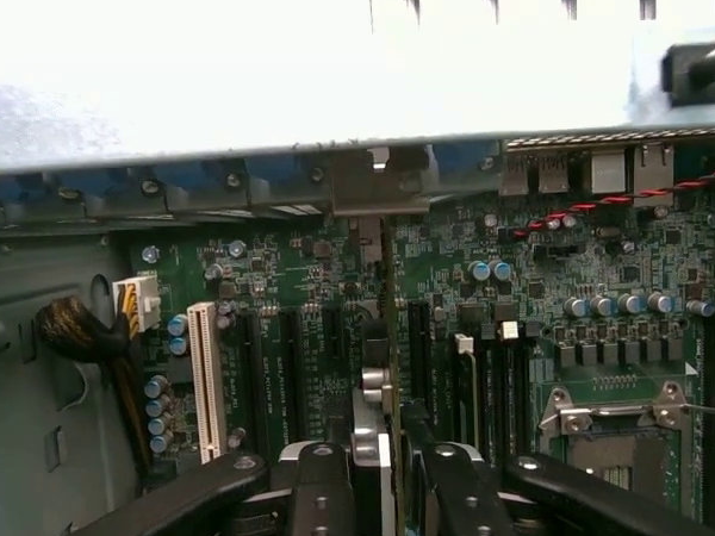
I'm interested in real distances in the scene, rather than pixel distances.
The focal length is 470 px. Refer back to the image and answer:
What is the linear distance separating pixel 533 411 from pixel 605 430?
3.7 cm

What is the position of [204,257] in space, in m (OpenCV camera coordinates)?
(-0.073, -0.005, 0.223)

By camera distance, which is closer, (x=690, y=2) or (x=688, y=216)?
(x=690, y=2)

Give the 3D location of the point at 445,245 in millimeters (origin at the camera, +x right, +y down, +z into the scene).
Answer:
(42, -10, 225)

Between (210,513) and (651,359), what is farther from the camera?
(651,359)

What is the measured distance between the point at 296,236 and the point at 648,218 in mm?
168

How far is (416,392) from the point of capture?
0.228m

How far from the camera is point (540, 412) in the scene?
0.763ft

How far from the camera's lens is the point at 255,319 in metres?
0.220

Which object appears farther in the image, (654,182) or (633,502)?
(654,182)

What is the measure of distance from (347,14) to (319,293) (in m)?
0.164

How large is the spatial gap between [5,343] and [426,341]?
16.4 centimetres

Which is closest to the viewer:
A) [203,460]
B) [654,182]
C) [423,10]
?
[423,10]

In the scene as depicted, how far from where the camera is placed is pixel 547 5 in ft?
0.241

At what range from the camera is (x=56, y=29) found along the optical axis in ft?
0.227

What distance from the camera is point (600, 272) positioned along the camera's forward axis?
0.747 ft

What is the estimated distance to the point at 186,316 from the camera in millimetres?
224

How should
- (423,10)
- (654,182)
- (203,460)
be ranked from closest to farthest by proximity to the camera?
(423,10) < (654,182) < (203,460)

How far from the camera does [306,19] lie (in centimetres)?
7.1

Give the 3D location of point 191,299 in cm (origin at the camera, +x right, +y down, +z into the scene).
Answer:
(-8.0, 1.5, 22.4)

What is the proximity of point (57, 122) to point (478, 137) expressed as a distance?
66mm

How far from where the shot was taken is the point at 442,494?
86mm

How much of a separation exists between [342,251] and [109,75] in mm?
159
